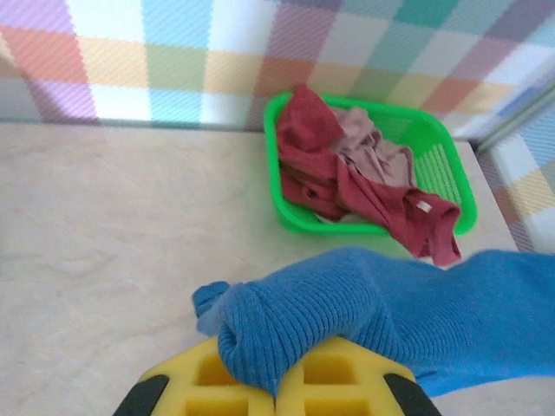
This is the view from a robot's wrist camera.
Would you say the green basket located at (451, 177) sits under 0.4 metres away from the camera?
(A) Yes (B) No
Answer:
B
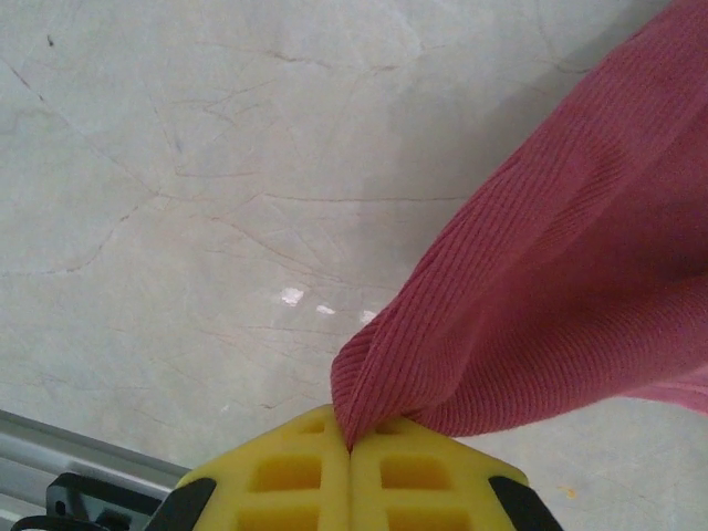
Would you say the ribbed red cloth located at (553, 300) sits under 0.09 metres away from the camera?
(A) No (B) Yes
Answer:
A
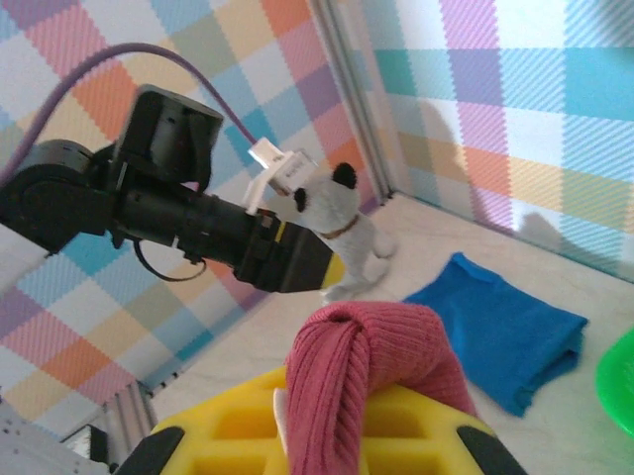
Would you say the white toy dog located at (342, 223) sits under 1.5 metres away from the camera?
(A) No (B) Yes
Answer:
B
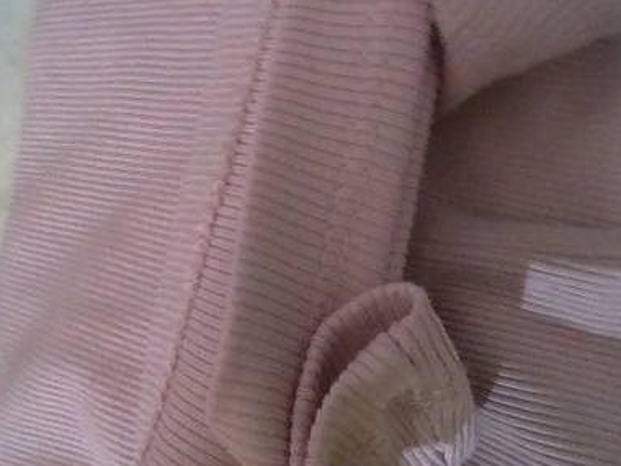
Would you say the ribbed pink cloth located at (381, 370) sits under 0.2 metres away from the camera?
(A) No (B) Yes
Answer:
B
